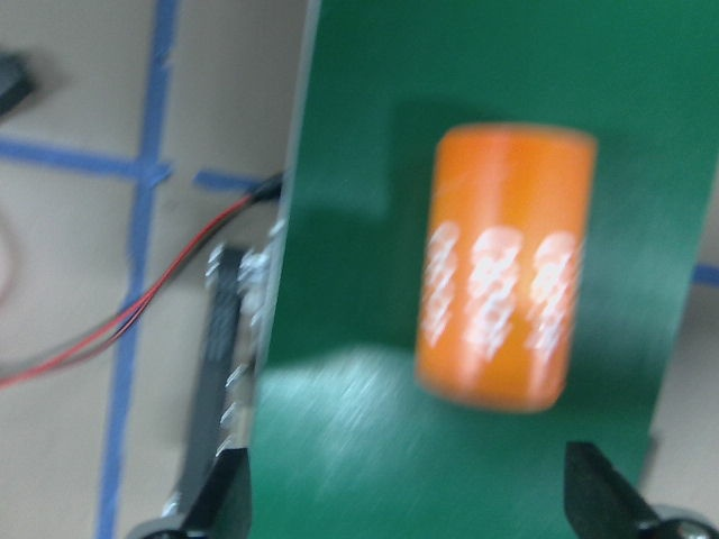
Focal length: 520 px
Q: please estimate depth for the spot at [207, 75]
(in m)
A: 0.246 metres
Q: please estimate depth for the spot at [225, 55]
(in m)
A: 0.246 metres
Q: please estimate depth for the spot at [296, 211]
(in m)
A: 0.184 metres
